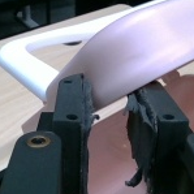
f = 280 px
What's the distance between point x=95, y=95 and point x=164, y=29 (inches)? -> Around 1.3in.
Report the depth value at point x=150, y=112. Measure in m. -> Around 0.082m.
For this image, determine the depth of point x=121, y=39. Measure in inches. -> Around 3.7in.
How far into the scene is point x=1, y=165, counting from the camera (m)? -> Around 0.355m.
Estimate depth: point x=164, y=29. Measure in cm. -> Around 9.3cm.
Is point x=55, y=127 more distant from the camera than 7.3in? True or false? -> False.
